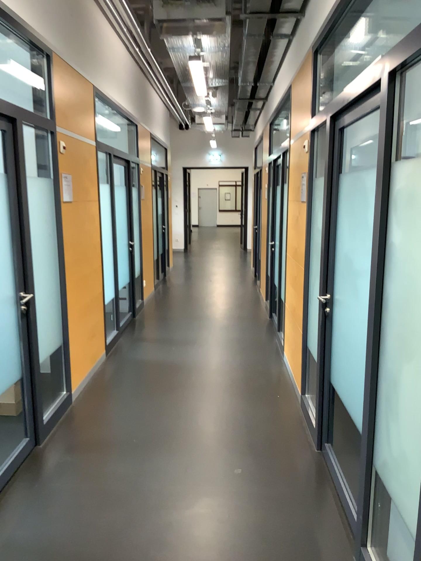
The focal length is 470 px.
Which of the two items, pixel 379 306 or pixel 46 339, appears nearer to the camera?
pixel 379 306

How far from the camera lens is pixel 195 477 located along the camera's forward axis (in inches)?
105

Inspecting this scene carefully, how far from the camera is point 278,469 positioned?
275 centimetres

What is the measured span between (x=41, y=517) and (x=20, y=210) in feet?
5.51

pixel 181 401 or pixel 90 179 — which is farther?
pixel 90 179

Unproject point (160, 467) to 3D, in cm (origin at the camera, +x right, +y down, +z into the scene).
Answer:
(-29, 114, 278)

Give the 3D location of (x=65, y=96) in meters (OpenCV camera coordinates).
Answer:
(-1.13, -1.39, 3.66)

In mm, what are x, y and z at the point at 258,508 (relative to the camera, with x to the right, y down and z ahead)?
(253, 1208, 2412)

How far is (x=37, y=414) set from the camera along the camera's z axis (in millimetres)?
3041

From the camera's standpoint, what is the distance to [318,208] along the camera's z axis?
3.23 m

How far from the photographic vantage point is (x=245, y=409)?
11.6 feet

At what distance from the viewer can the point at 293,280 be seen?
3.94 m

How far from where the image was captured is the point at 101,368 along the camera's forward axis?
430 cm

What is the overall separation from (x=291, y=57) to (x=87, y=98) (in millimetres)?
1834

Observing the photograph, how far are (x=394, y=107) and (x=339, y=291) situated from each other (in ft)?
3.78

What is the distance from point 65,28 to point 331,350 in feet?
10.2

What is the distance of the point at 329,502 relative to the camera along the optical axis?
2.46m

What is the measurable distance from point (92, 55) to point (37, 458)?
340 centimetres

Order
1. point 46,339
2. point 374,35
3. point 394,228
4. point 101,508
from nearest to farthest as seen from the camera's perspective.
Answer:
1. point 394,228
2. point 101,508
3. point 46,339
4. point 374,35

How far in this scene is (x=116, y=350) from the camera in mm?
4832

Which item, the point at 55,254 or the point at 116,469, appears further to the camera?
the point at 55,254

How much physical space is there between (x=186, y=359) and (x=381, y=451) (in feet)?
9.67

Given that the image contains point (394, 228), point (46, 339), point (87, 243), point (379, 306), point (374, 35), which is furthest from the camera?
point (87, 243)
